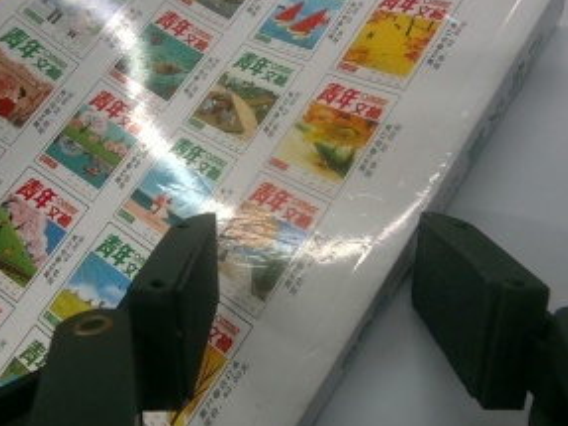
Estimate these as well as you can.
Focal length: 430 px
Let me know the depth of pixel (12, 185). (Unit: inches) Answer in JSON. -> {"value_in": 5.0}
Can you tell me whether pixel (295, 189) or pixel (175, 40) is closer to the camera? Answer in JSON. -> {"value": "pixel (295, 189)"}
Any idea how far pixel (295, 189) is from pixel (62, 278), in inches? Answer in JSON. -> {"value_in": 2.6}
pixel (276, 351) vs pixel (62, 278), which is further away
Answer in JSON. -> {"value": "pixel (62, 278)"}
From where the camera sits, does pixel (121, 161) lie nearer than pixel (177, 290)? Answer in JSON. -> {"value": false}
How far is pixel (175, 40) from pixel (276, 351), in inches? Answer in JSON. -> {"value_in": 4.0}
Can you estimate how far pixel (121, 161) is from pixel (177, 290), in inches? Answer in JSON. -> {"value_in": 2.7}
